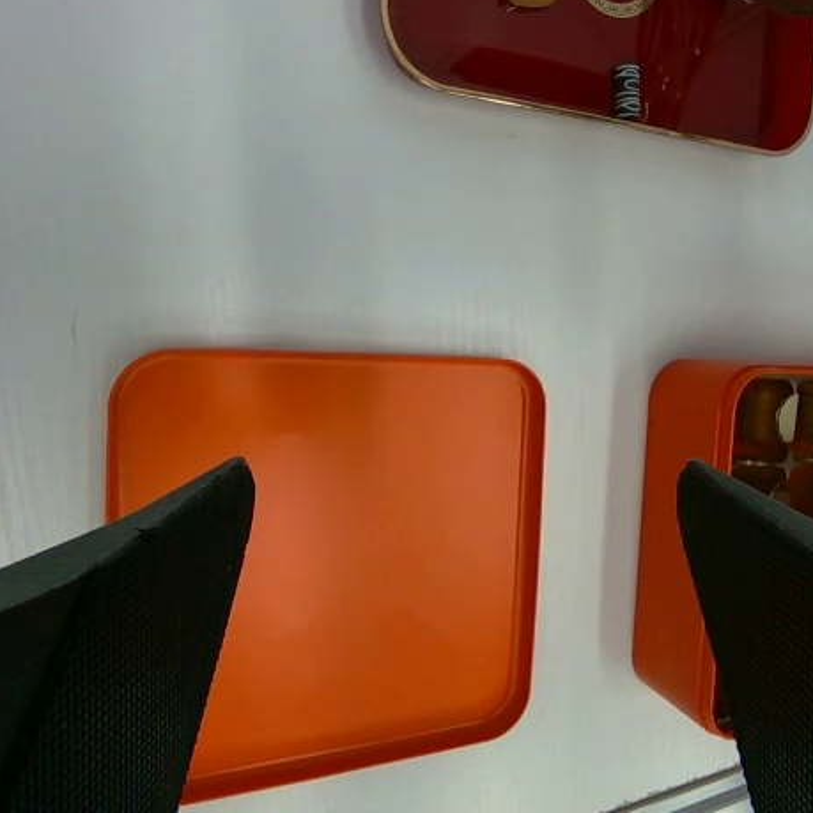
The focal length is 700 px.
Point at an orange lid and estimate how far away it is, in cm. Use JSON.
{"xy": [378, 645], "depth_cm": 31.7}
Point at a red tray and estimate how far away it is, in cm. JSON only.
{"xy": [728, 68], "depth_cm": 36.7}
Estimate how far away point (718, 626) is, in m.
0.13
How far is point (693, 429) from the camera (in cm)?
33.6
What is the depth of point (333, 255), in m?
0.29
